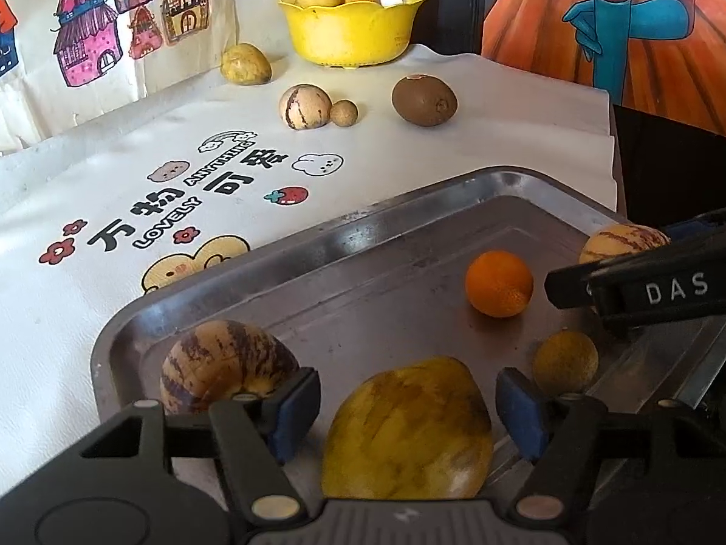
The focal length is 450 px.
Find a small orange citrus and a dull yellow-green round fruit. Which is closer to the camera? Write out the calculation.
Small orange citrus: pixel (499, 284), depth ≈ 21.1 cm
Dull yellow-green round fruit: pixel (565, 363), depth ≈ 17.5 cm
Compare the depths: 17.5 < 21.1
Answer: dull yellow-green round fruit
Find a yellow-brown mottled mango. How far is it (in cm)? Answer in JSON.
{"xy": [408, 433], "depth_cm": 10.9}
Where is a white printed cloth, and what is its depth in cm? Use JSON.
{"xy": [100, 187], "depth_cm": 32.6}
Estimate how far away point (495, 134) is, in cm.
41.6
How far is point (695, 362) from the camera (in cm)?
18.3
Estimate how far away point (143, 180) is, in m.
0.33
